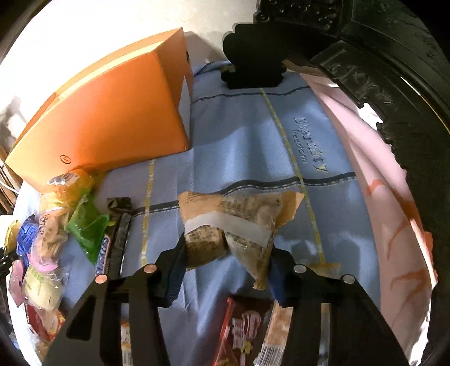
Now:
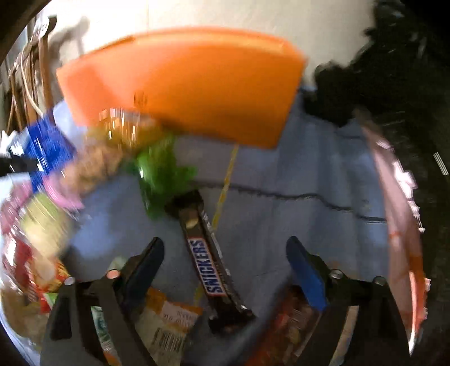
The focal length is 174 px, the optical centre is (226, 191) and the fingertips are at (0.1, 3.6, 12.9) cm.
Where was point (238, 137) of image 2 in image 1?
[150, 153]
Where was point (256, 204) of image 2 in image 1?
[177, 218]
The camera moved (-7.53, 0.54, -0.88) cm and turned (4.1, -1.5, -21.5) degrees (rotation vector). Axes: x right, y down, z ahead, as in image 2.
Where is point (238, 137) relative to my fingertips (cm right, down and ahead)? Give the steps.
Same point in image 1: (150, 153)
Lens distortion: too large to triangulate
Estimated depth ≈ 19.3 cm
Right of the camera = (x - centre x) × depth / focal length = (238 - 226) × 19.3 / 174 = 1.3 cm
Down from the camera = (y - centre y) × depth / focal length = (137 - 191) × 19.3 / 174 = -6.0 cm
From the fingertips = (right, down, depth) - fingertips = (1.3, -6.0, 19.3) - (0.1, 3.6, 12.9) = (1.2, -9.6, 6.4) cm
If I closed now, would that point be between the fingertips? no
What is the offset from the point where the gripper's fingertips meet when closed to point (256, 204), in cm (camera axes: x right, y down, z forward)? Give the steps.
Same point in image 1: (177, 218)
Lens distortion: small
Without the rotation = (177, 218) rotated by (-4.1, 1.5, 21.5) degrees = (173, 211)
Parallax in x = 173 - 256 = -83 px
Pixels from centre = 173 - 226 = -53 px
Depth = (focal length × move right - pixels from centre × move ahead) / parallax = (174 × (-7.53) - (-53) × (-0.88)) / (-83) = (-1310.22 - 46.64) / (-83) = -1356.86 / (-83) = 16.3 cm
Right of the camera = (x - centre x) × depth / focal length = (256 - 226) × 16.3 / 174 = 2.8 cm
Down from the camera = (y - centre y) × depth / focal length = (204 - 191) × 16.3 / 174 = 1.2 cm
From the fingertips = (right, down, depth) - fingertips = (2.8, 1.2, 16.3) - (0.1, 3.6, 12.9) = (2.7, -2.4, 3.4) cm
If I closed now, would that point be between the fingertips? no
